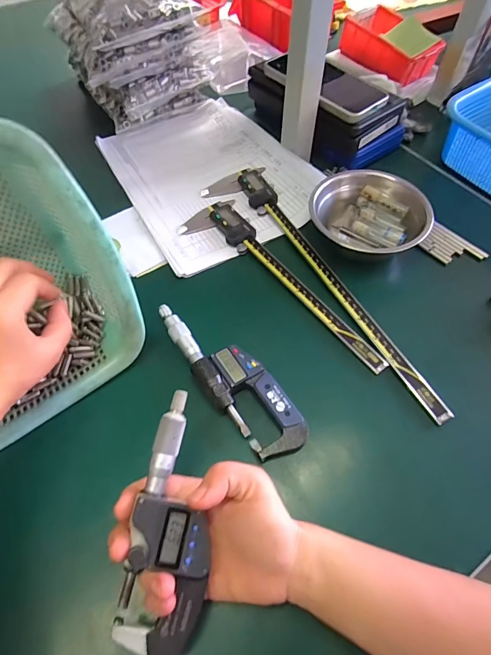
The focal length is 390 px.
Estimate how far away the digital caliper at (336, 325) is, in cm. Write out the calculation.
Opposite edges: (186, 221), (387, 365)
Physical span: about 26.4 cm
Span in pixels = sqrt((387 - 186)^2 + (365 - 221)^2) = 247 px
Distance = focal length * physical span / span in pixels = 390 * 26.4 / 247 = 41.7 cm
